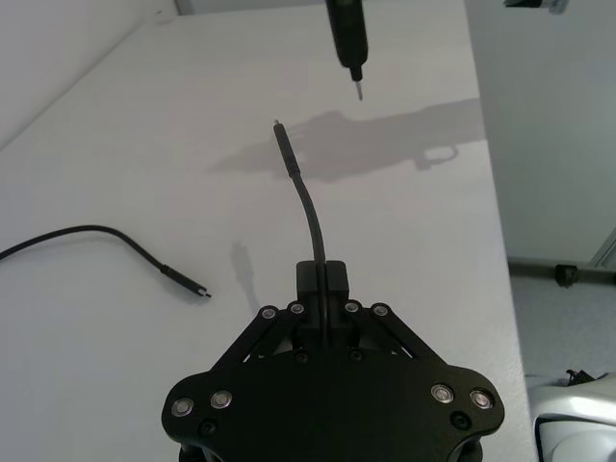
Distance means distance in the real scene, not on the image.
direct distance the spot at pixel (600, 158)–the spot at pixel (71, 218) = 100.2 cm
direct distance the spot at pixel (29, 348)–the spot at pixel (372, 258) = 23.5 cm
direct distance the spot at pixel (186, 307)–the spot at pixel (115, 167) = 19.3 cm
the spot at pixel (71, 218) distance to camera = 32.5 cm
